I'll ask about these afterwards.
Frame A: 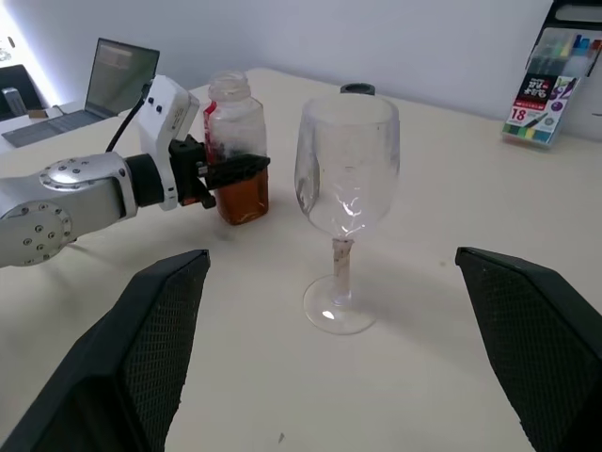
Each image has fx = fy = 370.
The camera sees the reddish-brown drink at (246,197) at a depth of 15.9 inches.
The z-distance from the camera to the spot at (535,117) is 21.0 inches.
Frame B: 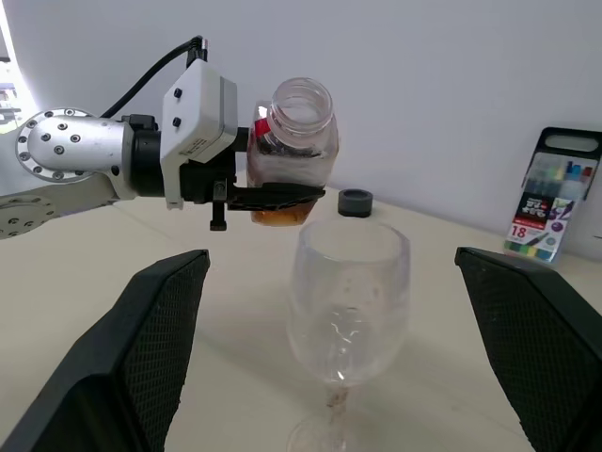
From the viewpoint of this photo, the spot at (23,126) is 9.2 inches away.
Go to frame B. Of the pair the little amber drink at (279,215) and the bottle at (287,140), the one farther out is the little amber drink.
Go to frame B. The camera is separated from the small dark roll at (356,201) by 25.6 inches.
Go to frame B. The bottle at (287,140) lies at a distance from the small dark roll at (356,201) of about 17.2 inches.
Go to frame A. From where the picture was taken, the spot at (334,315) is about 12.8 inches away.
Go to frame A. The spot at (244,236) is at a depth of 16.6 inches.
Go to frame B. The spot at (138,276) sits 3.0 inches from the camera.
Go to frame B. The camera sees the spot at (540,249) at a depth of 20.1 inches.
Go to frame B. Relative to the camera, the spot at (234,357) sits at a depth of 13.6 inches.
